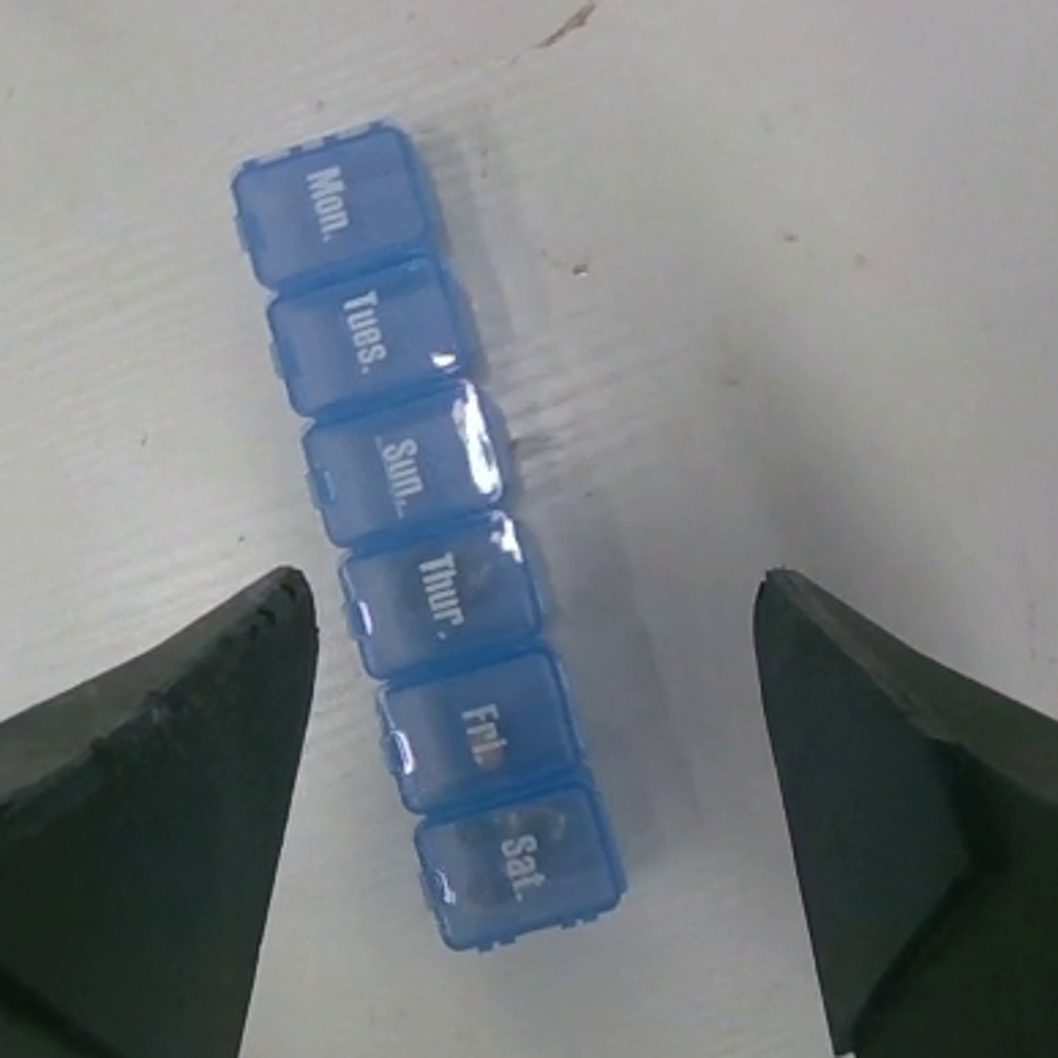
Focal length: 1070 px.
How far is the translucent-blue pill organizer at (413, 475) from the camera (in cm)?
22.0
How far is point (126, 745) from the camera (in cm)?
8.5
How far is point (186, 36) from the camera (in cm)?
24.9
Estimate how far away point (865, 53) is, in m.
0.24
